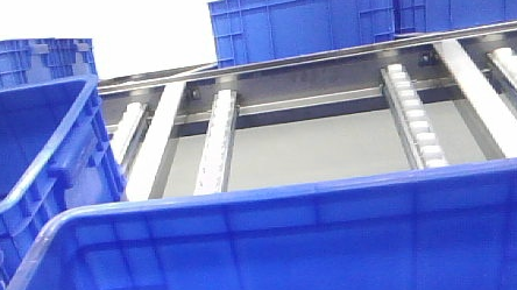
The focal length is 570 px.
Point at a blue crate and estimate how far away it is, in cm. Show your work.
Pixel: (344, 12)
Edges: (214, 34), (391, 4)
Size in pixels = √((391 − 214)² + (34 − 4)²) = 180 px
Physical size ≈ 41.8 cm
Distance from the camera = focal length × physical size ÷ size in pixels = 570 × 41.8 ÷ 180 = 132.4 cm
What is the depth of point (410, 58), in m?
1.025
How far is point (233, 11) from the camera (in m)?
1.399
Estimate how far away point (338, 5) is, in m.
1.362
